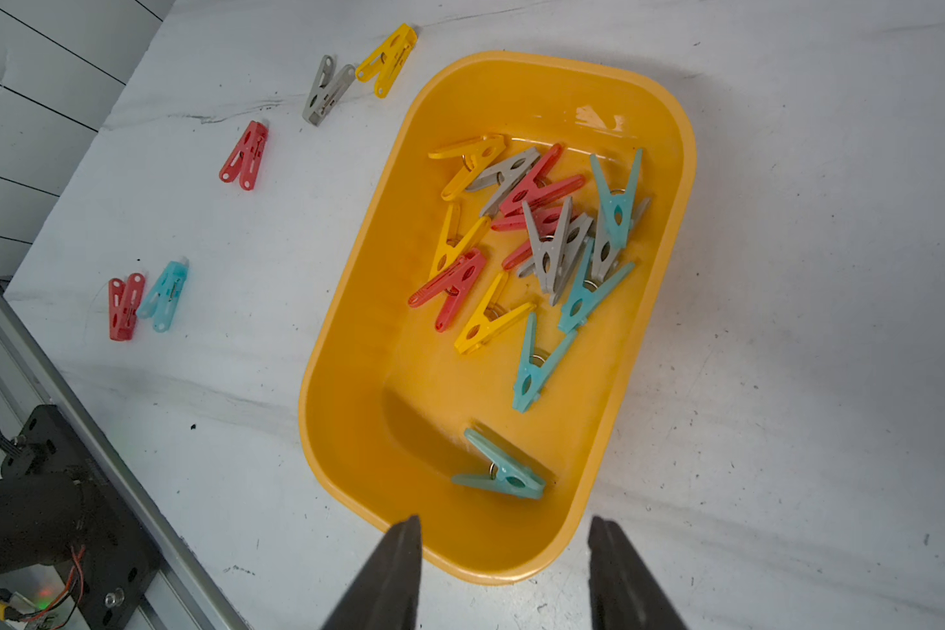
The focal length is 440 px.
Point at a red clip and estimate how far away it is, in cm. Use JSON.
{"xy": [242, 166], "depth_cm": 37.3}
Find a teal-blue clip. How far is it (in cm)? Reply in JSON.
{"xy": [509, 479], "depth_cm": 25.3}
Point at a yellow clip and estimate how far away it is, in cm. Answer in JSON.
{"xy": [388, 59], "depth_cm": 34.9}
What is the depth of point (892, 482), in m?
0.210
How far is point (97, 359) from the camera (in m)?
0.398
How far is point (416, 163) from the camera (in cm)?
27.1
